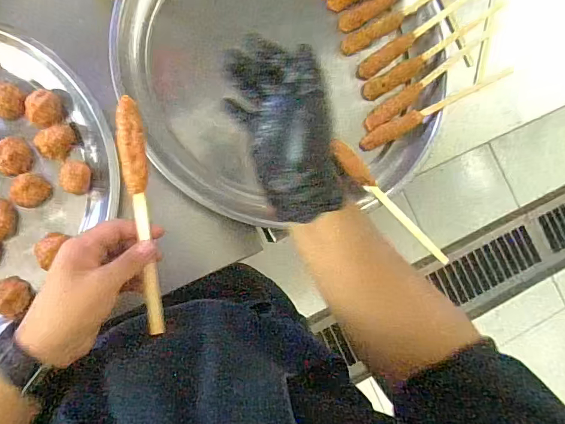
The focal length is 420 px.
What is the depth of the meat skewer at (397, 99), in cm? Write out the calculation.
Edge pixels: (368, 132), (490, 28)
Real span: about 22.0 cm
Span in pixels = sqrt((490 - 368)^2 + (132 - 28)^2) = 160 px
Depth = focal length * real span / span in pixels = 420 * 22.0 / 160 = 57.8 cm
